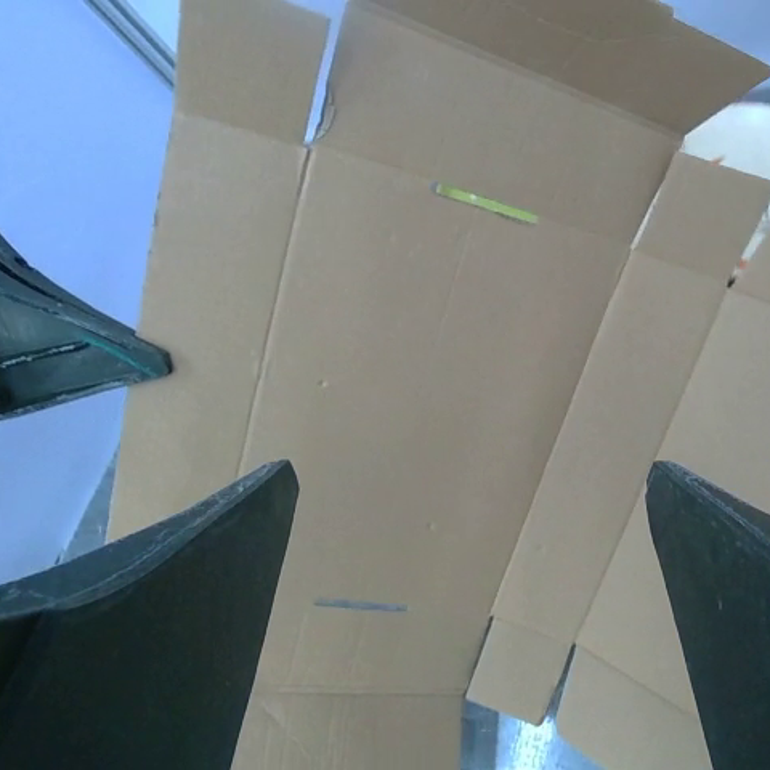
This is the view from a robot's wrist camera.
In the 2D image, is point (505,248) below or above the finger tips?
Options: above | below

above

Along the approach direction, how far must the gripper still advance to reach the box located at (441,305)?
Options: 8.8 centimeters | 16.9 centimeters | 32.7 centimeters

16.9 centimeters

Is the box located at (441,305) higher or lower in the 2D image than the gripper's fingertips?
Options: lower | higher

higher

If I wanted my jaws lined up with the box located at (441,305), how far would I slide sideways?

1.5 centimeters left

